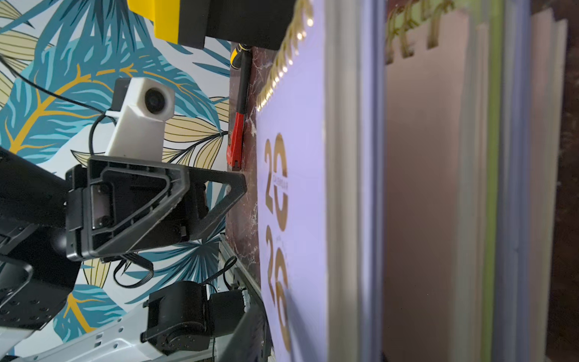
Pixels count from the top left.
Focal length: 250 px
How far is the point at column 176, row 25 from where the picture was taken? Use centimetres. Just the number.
28.2

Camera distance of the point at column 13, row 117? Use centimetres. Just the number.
55.0

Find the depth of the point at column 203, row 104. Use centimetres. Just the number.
70.1

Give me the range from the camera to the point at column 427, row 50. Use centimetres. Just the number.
7.7

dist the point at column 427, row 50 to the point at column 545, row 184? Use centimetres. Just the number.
7.3

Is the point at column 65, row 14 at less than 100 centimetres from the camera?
yes

